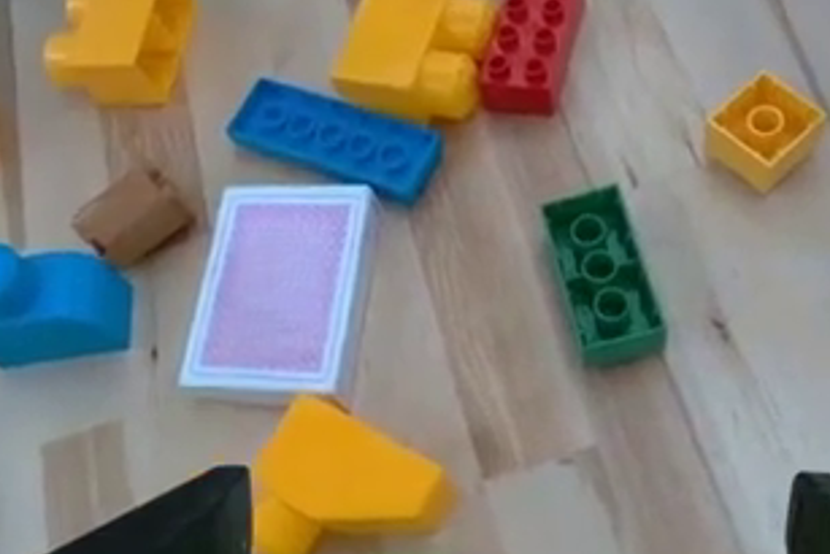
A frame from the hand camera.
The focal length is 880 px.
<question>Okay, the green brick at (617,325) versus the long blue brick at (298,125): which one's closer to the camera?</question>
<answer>green brick</answer>
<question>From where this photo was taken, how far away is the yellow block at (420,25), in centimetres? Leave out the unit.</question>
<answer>37.6</answer>
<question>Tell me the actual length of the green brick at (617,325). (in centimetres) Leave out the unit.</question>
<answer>6.9</answer>
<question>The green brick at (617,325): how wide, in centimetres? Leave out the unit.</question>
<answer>3.2</answer>
